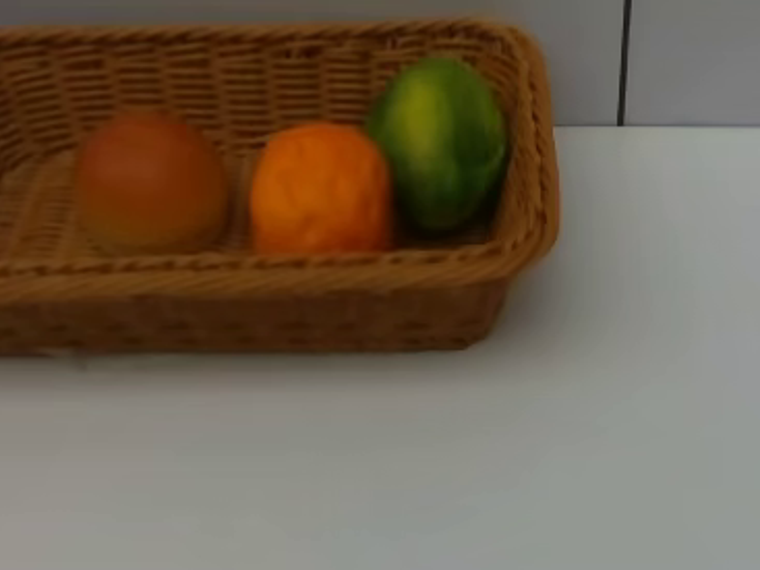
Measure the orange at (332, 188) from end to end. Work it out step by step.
Physical size ≈ 5.5 cm
Edge pixels: (251, 188), (390, 188)
Size in pixels = 390 − 251 = 139 px
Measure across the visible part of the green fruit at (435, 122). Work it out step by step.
Physical size ≈ 6.9 cm
Edge pixels: (412, 66), (473, 216)
Size in pixels = √((473 − 412)² + (216 − 66)²) = 162 px
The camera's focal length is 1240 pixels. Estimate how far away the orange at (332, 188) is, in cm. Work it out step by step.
Distance from the camera = focal length × physical size ÷ size in pixels = 1240 × 5.5 ÷ 139 = 49.1 cm
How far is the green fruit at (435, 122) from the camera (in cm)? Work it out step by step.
Distance from the camera = focal length × physical size ÷ size in pixels = 1240 × 6.9 ÷ 162 = 52.8 cm
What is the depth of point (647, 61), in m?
0.63
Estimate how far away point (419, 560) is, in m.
0.47
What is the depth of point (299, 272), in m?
0.48
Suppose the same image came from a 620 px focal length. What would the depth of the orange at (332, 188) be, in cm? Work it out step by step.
Distance from the camera = focal length × physical size ÷ size in pixels = 620 × 5.5 ÷ 139 = 24.5 cm
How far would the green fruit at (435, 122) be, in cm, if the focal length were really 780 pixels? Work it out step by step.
Distance from the camera = focal length × physical size ÷ size in pixels = 780 × 6.9 ÷ 162 = 33.2 cm
